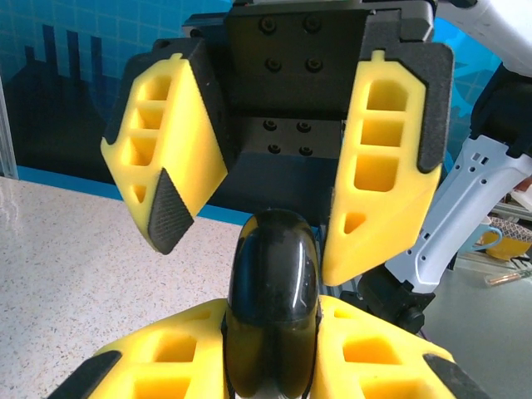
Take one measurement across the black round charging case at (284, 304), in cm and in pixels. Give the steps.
Real size ≈ 1.9 cm
Opposite edges: (228, 300), (318, 307)
Size in the image = √((318 − 228)² + (307 − 300)²) = 90 px
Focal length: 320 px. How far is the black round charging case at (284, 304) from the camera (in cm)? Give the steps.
Depth = focal length × real size ÷ size in the image = 320 × 1.9 ÷ 90 = 6.8 cm
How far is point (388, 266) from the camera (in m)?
0.416
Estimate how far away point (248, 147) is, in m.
0.166
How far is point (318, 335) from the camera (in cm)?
7.0
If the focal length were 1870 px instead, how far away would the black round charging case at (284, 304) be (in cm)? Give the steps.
Depth = focal length × real size ÷ size in the image = 1870 × 1.9 ÷ 90 = 39.5 cm
